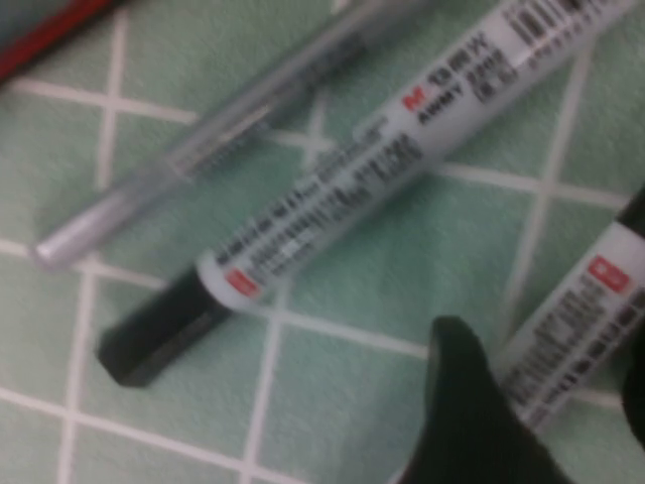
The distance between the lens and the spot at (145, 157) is 137 millimeters.
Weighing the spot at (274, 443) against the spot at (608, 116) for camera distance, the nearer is the spot at (608, 116).
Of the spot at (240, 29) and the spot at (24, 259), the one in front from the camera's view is the spot at (240, 29).
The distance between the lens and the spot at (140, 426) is 151 millimeters.
